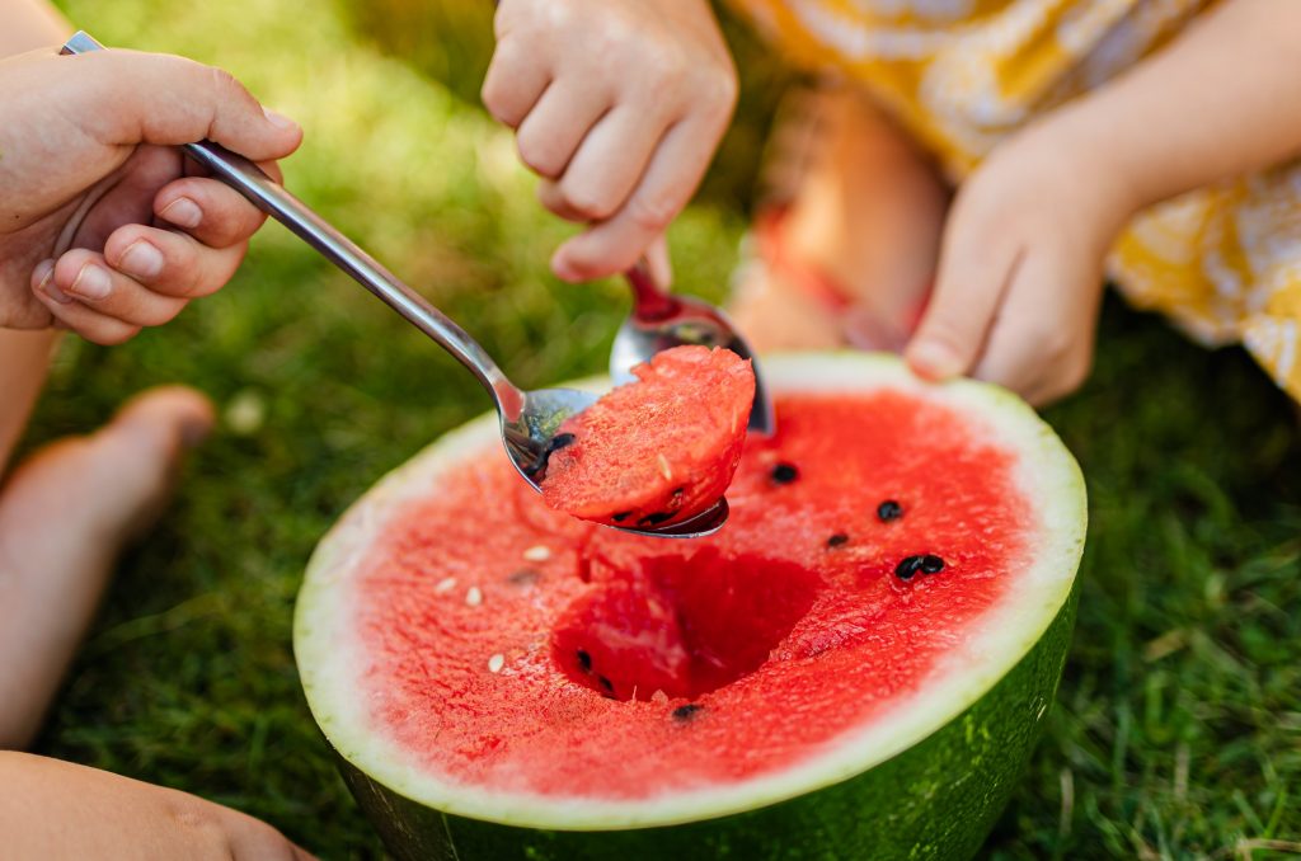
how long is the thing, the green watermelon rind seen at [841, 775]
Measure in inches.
approximately 7.3 in
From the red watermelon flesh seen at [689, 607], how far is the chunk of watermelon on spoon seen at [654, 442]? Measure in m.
approximately 0.061 m
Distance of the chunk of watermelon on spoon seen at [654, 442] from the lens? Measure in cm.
approximately 47.8 cm
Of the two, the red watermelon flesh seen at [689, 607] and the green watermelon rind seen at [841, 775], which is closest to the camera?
the green watermelon rind
